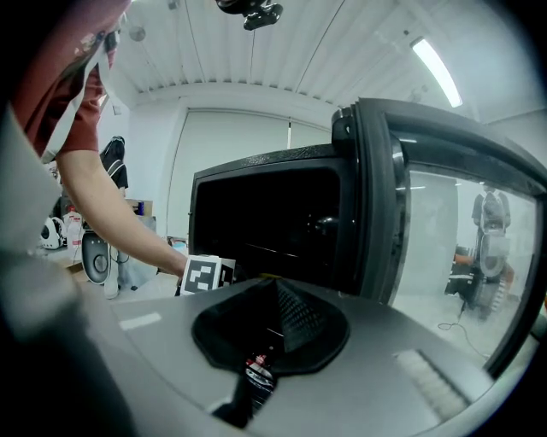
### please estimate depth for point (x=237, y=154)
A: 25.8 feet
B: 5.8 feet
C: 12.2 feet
B: 5.8 feet

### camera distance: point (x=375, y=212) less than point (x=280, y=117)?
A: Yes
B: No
A: Yes

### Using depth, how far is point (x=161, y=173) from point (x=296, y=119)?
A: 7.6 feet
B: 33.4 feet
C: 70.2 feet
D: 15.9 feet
A: 7.6 feet

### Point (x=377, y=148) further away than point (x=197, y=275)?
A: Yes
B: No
B: No

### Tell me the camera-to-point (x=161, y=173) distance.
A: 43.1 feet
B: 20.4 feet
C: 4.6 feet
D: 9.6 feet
C: 4.6 feet

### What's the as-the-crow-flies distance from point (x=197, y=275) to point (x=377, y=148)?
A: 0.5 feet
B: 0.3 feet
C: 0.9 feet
C: 0.9 feet

